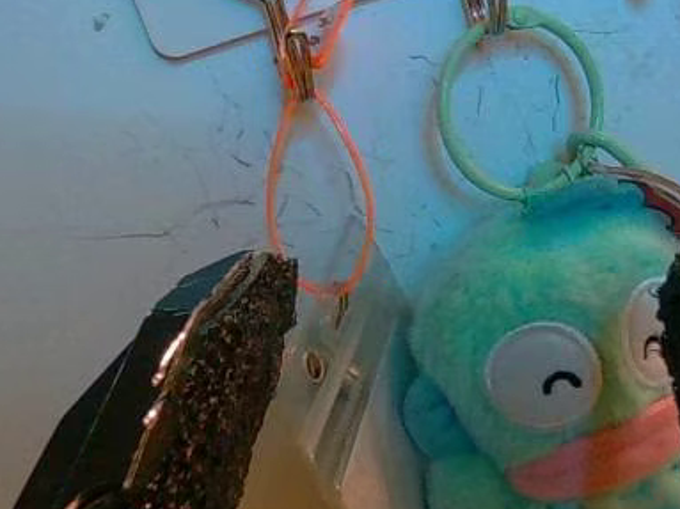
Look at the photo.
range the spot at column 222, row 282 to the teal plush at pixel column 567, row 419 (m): 0.076
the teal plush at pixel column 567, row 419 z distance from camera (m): 0.137
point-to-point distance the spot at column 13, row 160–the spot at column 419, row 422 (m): 0.095
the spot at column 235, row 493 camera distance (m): 0.092
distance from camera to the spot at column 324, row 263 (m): 0.159
